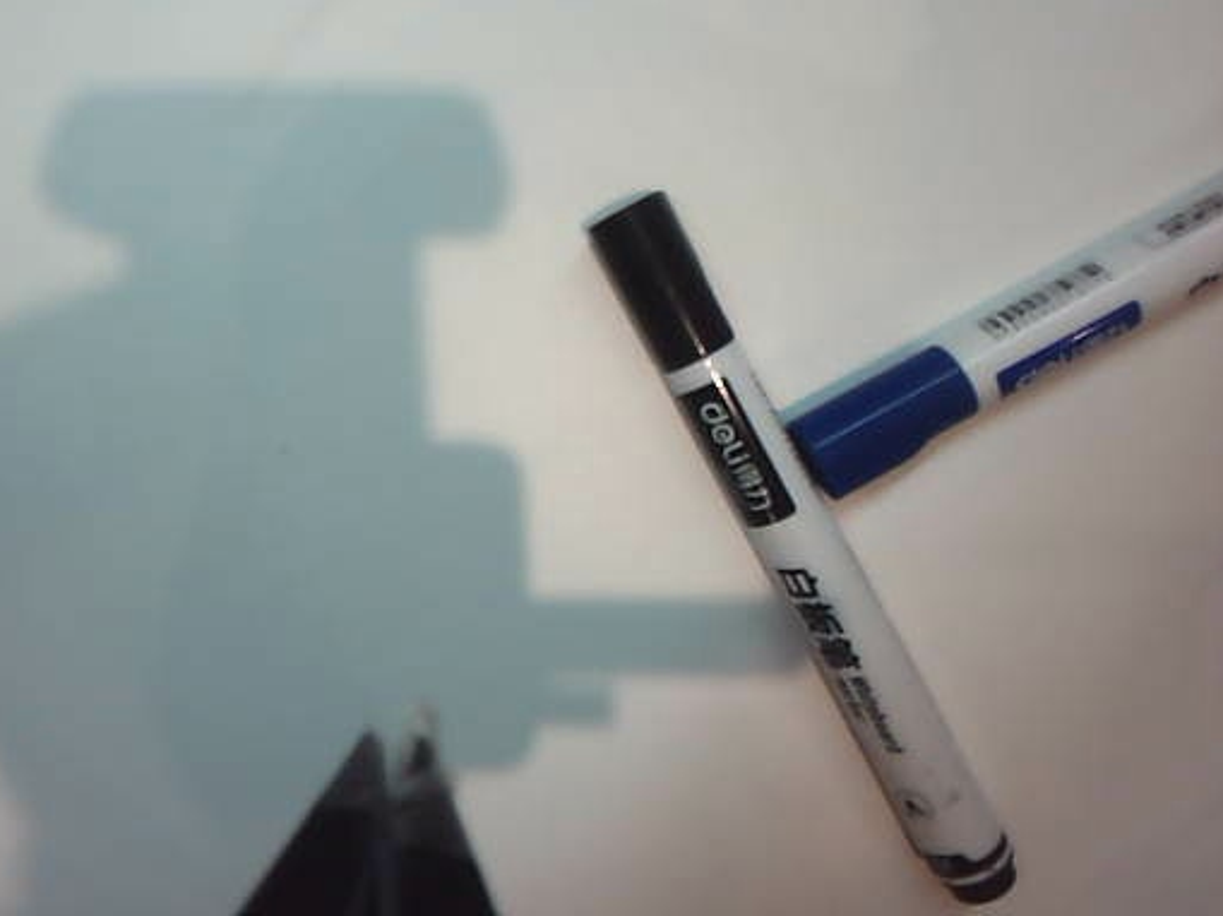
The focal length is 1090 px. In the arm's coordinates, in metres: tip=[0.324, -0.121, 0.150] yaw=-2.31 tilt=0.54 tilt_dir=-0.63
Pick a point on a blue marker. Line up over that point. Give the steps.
Blue marker: at (875, 417)
Going straight down, the gripper lands at: (490, 554)
Offset right in the image ≈ 0.069 m
Offset up in the image ≈ 0.029 m
Image right, in the arm's axes = (cos(yaw), sin(yaw)) = (cos(-2.31), sin(-2.31)) = (-0.674, -0.739)
Image up, in the arm's axes = (-sin(yaw), cos(yaw)) = (0.739, -0.674)
Move = offset right · image right + offset up · image up = 0.069 · (-0.674, -0.739) + 0.029 · (0.739, -0.674) = (-0.025, -0.071) m
Goal = tip + move = (0.324, -0.121) + (-0.025, -0.071) = (0.299, -0.192) m
Distance to move = √((-0.025)² + (-0.071)²) = 0.075 m
Lined up to begin with (within 0.02 m)? 0.075 ≥ 0.02, so no
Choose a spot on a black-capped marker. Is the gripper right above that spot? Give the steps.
Black-capped marker: at (858, 652)
Going straight down, the gripper lands at: (490, 554)
Offset right in the image ≈ 0.067 m
Offset up in the image ≈ -0.013 m
Image right, in the arm's axes = (cos(yaw), sin(yaw)) = (cos(-2.31), sin(-2.31)) = (-0.674, -0.739)
Image up, in the arm's axes = (-sin(yaw), cos(yaw)) = (0.739, -0.674)
Move = offset right · image right + offset up · image up = 0.067 · (-0.674, -0.739) + (-0.013) · (0.739, -0.674) = (-0.055, -0.041) m
Goal = tip + move = (0.324, -0.121) + (-0.055, -0.041) = (0.269, -0.162) m
Distance to move = √((-0.055)² + (-0.041)²) = 0.069 m
Lined up (within 0.02 m)? 0.069 ≥ 0.02, so no
